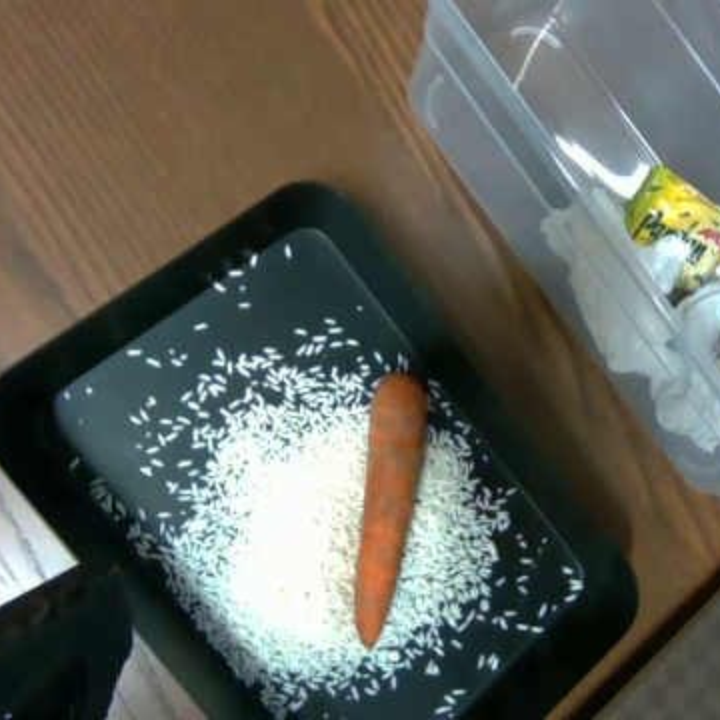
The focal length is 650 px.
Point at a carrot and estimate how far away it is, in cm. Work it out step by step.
Position in the image: (399, 407)
Edges: (378, 635), (402, 374)
Apparent span = √((402 − 378)² + (635 − 374)²) = 262 px
True span ≈ 12.6 cm
Depth = focal length × true span / apparent span = 650 × 12.6 / 262 = 31.3 cm
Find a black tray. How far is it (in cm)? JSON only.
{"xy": [35, 431], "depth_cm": 29.6}
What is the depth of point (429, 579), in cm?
33.2
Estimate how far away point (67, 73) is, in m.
0.32
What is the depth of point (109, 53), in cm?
32.7
